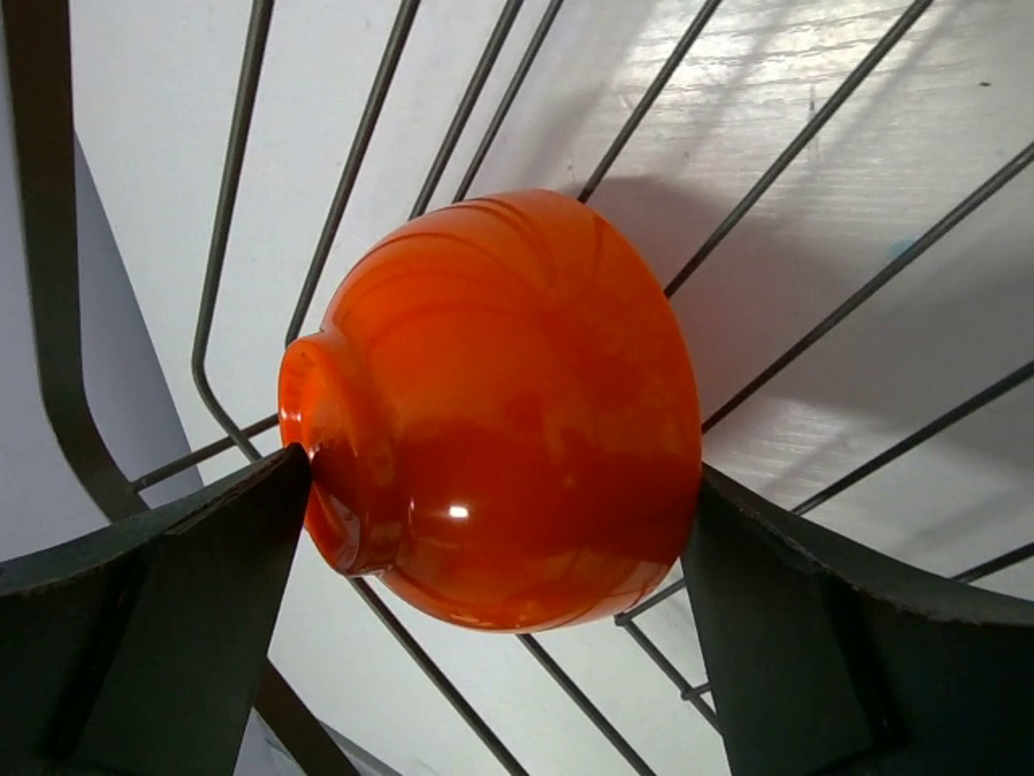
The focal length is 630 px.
The width of the glossy orange-red plastic bowl is 8.0 cm.
The depth of the glossy orange-red plastic bowl is 10.9 cm.
